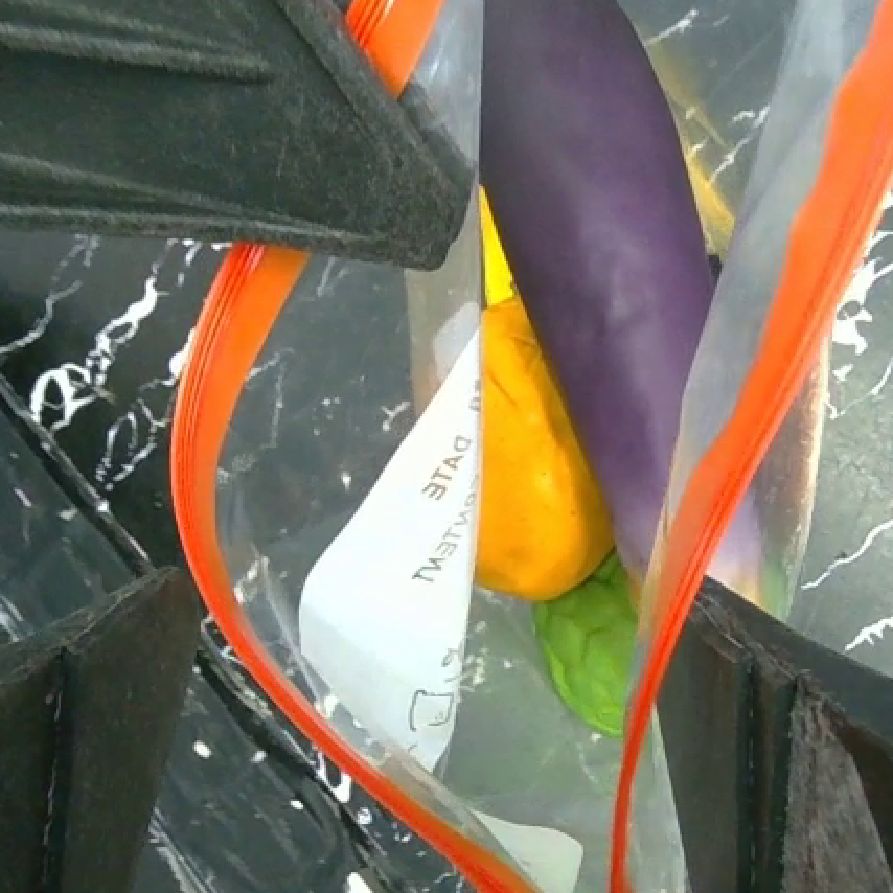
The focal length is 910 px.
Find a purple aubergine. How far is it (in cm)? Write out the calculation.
Pixel: (582, 157)
Edge pixels: (518, 285), (702, 236)
Size in the image = √((702 - 518)² + (285 - 236)²) = 190 px
True size ≈ 4.4 cm
Distance = focal length · true size / size in the image = 910 · 4.4 / 190 = 21.1 cm
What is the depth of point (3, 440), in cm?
44.0
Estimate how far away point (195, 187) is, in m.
0.124
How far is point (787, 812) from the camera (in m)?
0.084
